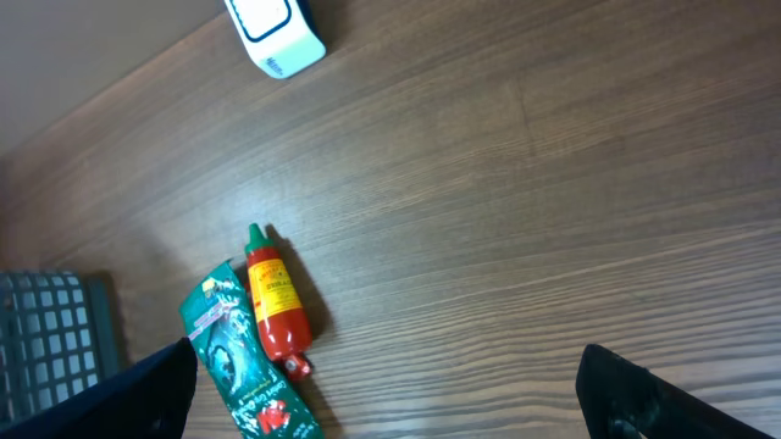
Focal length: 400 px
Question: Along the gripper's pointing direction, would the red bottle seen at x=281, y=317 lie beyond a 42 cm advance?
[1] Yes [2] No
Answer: 2

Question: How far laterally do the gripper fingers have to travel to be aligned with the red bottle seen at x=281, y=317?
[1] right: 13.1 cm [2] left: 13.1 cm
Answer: 2

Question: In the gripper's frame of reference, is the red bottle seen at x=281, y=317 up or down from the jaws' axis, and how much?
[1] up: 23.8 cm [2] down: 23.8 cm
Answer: 2

